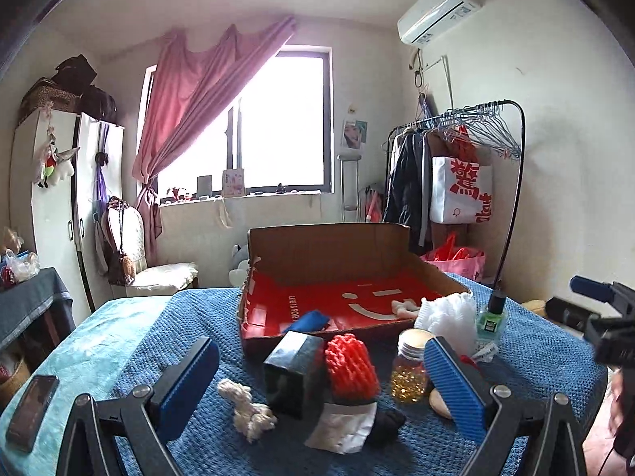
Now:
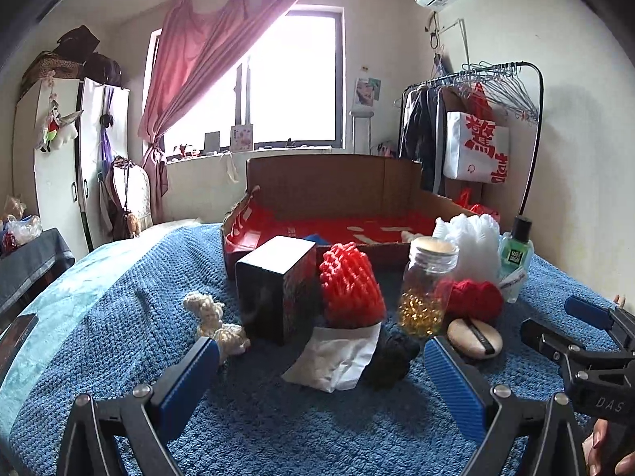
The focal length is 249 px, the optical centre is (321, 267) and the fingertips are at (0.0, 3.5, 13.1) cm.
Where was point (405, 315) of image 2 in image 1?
[395, 389]
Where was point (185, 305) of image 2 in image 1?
[219, 392]
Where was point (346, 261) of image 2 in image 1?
[348, 353]
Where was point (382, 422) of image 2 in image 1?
[380, 471]
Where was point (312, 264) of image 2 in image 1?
[319, 351]
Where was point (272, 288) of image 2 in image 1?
[288, 375]
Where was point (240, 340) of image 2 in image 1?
[270, 419]
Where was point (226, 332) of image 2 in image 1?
[259, 415]
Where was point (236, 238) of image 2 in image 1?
[247, 318]
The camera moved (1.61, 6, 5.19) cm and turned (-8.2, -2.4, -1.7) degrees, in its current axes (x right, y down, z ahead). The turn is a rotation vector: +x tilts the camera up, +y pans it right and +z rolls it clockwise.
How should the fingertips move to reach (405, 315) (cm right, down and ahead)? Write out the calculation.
In image 1: (395, 389)
Lens distortion: too large to triangulate
Estimated depth ≈ 20.5 cm
Right of the camera ≈ 7.4 cm
Down from the camera ≈ 4.2 cm
Offset = (right, down, depth) − fingertips = (7.4, 4.2, 20.5) − (0.0, 3.5, 13.1) = (7.4, 0.7, 7.4) cm
Between the fingers? no
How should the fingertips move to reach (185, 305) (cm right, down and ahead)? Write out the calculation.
In image 1: (219, 392)
Lens distortion: large, but it mostly cancels out here
With the camera's turn undone = (219, 392) rotated by (8.2, 2.4, 1.7) degrees = (233, 346)
Shift in x = 233 − 185 = 48 px
Pixels from centre = 233 − 321 = -88 px
Depth = (focal length × move right − pixels from centre × move ahead) ÷ shift = (249 × 1.61 − (-88) × 5.19) ÷ 48 = (400.89 − (-456.72)) ÷ 48 = 857.61 ÷ 48 = 17.9 cm
Right of the camera ≈ -11.1 cm
Down from the camera ≈ 3.1 cm
Offset = (right, down, depth) − fingertips = (-11.1, 3.1, 17.9) − (0.0, 3.5, 13.1) = (-11.1, -0.4, 4.8) cm
Between the fingers? no
